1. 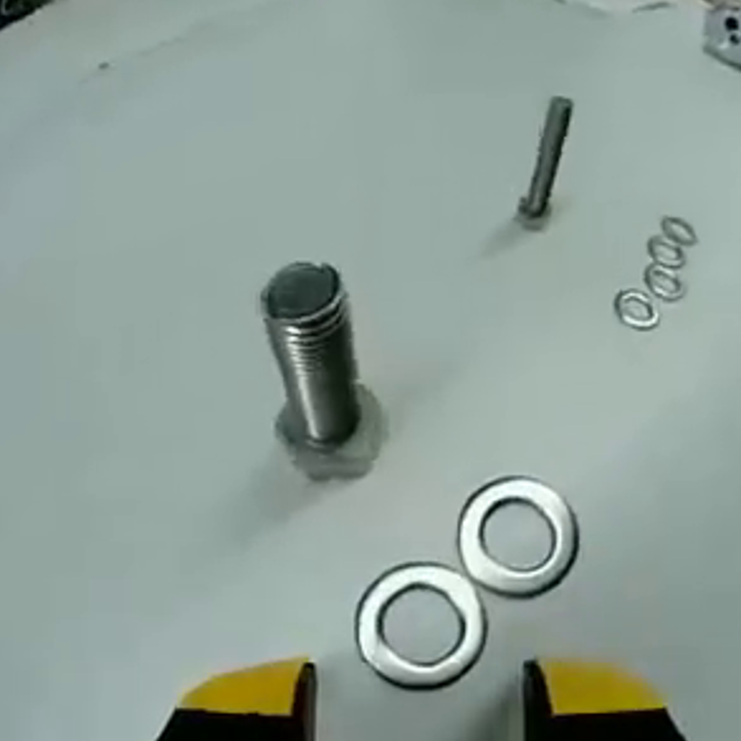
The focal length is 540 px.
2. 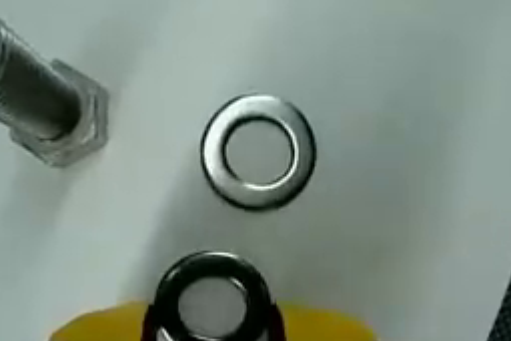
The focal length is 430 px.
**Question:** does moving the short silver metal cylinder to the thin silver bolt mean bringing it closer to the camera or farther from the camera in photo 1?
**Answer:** Farther.

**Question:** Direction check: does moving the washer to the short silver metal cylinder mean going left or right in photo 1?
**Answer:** Left.

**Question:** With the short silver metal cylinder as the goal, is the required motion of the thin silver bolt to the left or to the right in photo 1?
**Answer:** Left.

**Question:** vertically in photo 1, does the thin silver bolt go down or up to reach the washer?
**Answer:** Down.

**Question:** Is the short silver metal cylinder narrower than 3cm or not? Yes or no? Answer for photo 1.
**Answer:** Yes.

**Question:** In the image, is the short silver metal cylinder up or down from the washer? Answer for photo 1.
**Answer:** Up.

